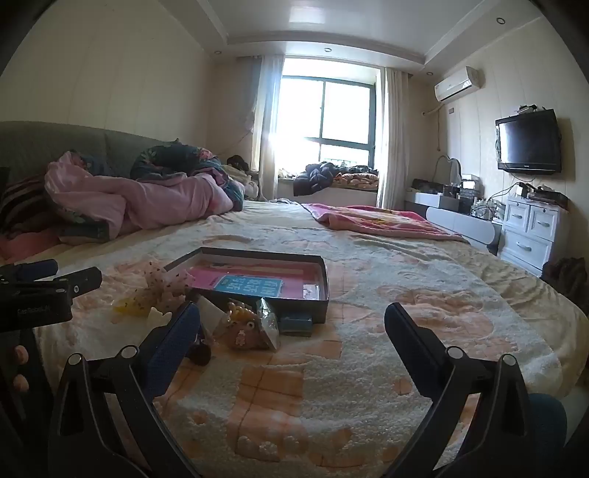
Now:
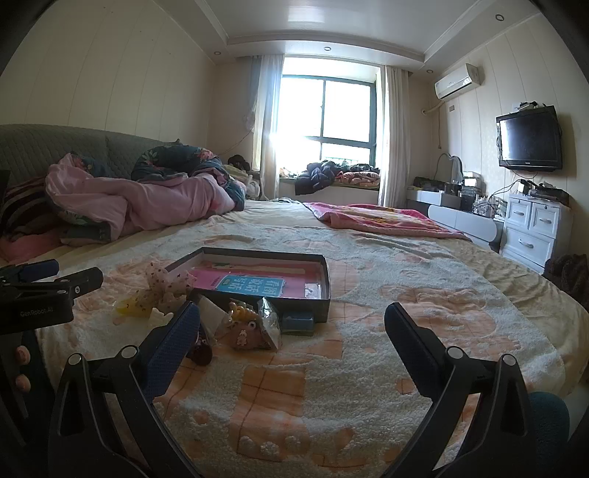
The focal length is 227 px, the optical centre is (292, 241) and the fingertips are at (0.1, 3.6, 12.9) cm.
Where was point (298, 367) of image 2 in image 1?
[297, 367]
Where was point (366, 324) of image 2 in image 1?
[364, 324]
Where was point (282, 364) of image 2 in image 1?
[280, 364]
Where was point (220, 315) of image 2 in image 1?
[219, 315]
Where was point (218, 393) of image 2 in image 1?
[216, 393]
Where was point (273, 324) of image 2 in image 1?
[272, 324]
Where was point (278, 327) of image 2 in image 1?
[277, 327]
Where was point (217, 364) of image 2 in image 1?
[215, 364]
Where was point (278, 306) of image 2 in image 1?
[277, 307]
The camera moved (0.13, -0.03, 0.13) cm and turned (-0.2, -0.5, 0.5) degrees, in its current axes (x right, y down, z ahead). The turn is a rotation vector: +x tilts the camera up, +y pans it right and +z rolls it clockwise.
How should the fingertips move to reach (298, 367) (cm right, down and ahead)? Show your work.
Match in image 1: (297, 367)
Lens distortion: too large to triangulate
Depth by eye ≈ 21.4 cm
Right of the camera ≈ 0.7 cm
Down from the camera ≈ 13.4 cm
From the fingertips = (right, down, depth) - fingertips = (0.7, 13.4, 21.4) - (0.1, 3.6, 12.9) = (0.6, 9.8, 8.5) cm
Is that point where the fingertips would close? no
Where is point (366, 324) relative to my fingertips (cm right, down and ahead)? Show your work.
Match in image 1: (364, 324)
Lens distortion: small
With the camera's turn undone = (364, 324) rotated by (0.2, 0.5, -0.5) degrees = (367, 323)
Parallax in x = 367 - 366 = 1 px, too small to triangulate
Depth by eye ≈ 29.9 cm
Right of the camera ≈ 10.7 cm
Down from the camera ≈ 11.9 cm
From the fingertips = (right, down, depth) - fingertips = (10.7, 11.9, 29.9) - (0.1, 3.6, 12.9) = (10.6, 8.3, 17.0) cm
Is that point where the fingertips would close? no
